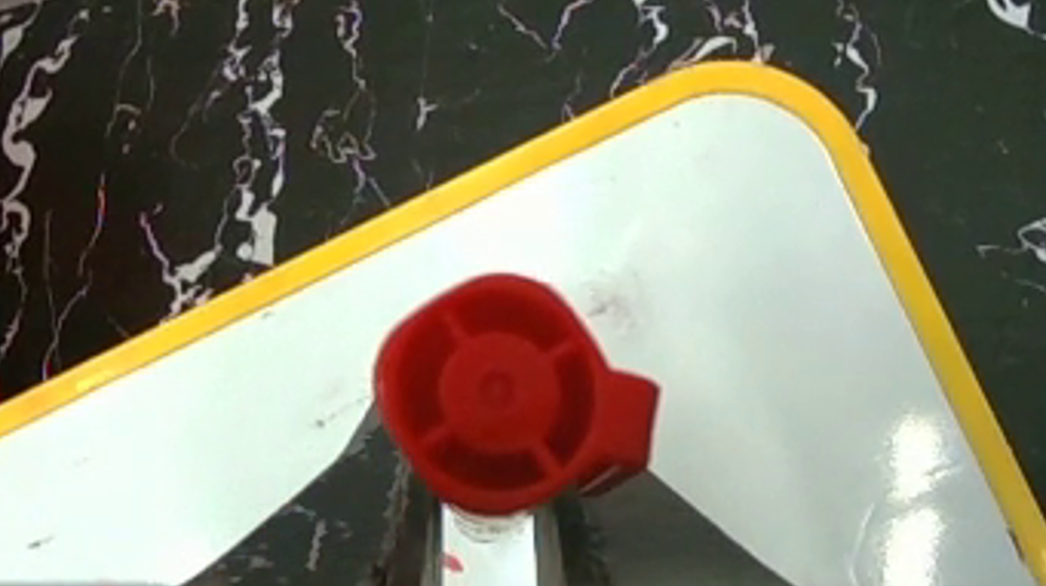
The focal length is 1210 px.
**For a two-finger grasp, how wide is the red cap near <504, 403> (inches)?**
Around 0.6 inches.

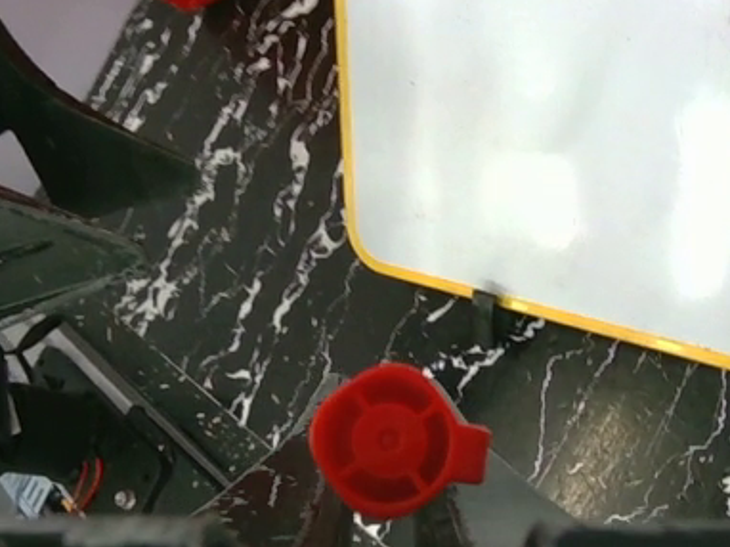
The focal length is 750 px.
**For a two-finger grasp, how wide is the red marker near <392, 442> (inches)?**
Around 0.7 inches.

